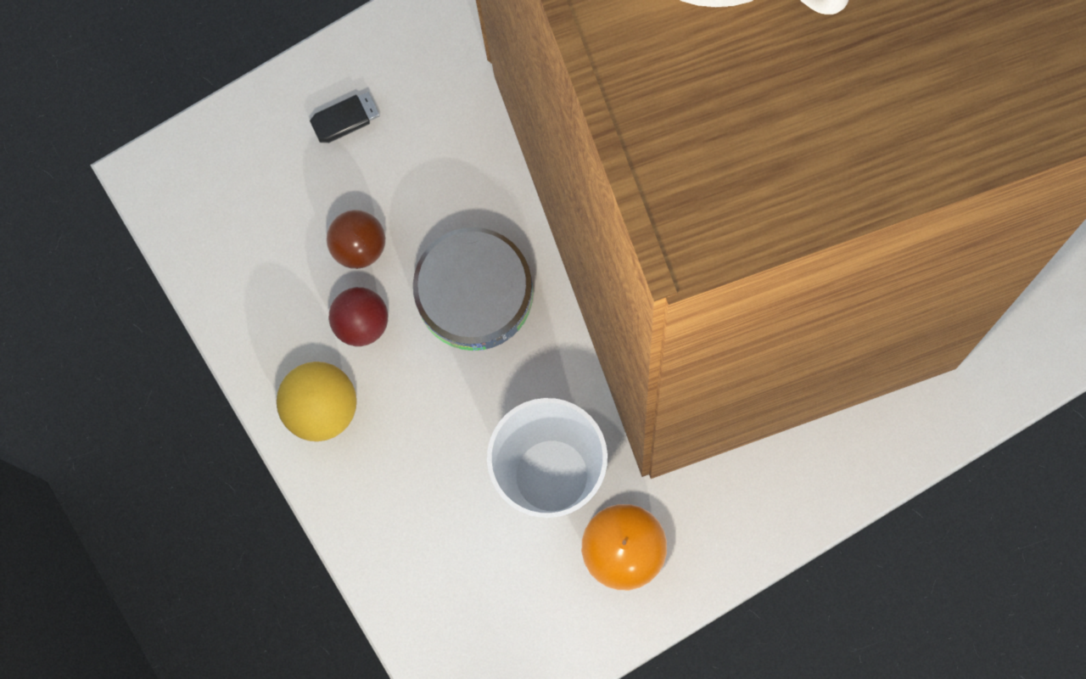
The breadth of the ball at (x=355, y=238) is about 0.04 m.
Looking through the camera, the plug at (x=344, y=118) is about 1.61 m away.
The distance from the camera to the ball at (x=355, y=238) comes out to 1.56 m.
